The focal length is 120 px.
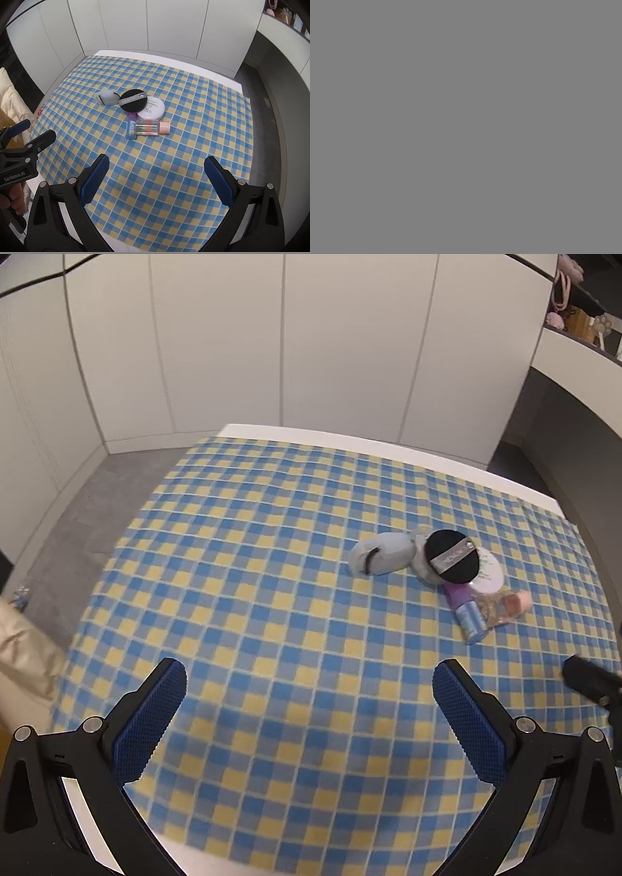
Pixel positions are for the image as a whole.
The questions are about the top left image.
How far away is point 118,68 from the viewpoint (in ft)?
1.032

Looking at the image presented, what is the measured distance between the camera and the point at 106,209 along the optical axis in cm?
15.2

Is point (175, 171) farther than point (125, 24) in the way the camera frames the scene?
No

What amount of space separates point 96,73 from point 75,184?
1.102 feet

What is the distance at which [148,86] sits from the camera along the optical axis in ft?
0.911

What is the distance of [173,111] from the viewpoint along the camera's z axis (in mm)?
243

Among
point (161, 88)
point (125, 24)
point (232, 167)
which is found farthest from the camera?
point (125, 24)

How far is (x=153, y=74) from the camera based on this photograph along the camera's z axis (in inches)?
11.78

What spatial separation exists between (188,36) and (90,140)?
102.8 cm

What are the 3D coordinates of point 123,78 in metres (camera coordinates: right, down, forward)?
(-0.085, -0.116, 0.294)

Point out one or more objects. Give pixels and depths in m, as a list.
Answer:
- pale grey boxy pouch (107, 97): 0.226 m
- grey ribbon (132, 100): 0.218 m
- pink cap (164, 128): 0.202 m
- flat round white compact (153, 111): 0.225 m
- blue-and-yellow checked tablecloth (194, 135): 0.218 m

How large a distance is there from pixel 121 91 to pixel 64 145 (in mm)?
185

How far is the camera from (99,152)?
202mm

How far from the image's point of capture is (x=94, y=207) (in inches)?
5.96

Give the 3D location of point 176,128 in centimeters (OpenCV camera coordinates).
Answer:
(4.1, 1.3, 22.5)

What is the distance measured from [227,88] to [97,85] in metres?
0.356

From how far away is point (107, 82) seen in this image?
287 mm

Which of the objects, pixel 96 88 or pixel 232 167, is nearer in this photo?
pixel 232 167
